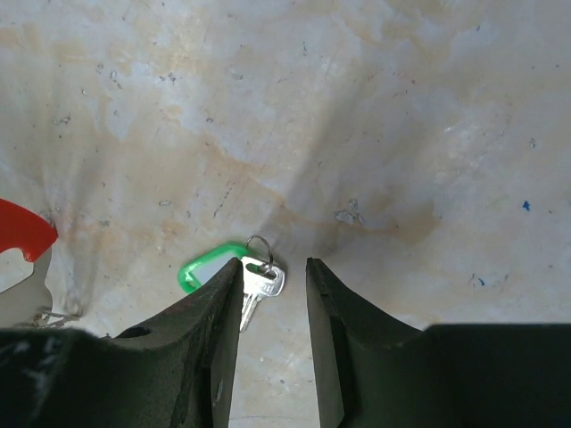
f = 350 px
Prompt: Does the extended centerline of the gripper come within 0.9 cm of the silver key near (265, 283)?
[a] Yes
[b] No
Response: [b]

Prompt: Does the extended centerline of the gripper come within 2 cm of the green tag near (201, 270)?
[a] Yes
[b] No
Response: [b]

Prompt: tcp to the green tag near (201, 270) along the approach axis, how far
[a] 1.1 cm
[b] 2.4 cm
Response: [a]

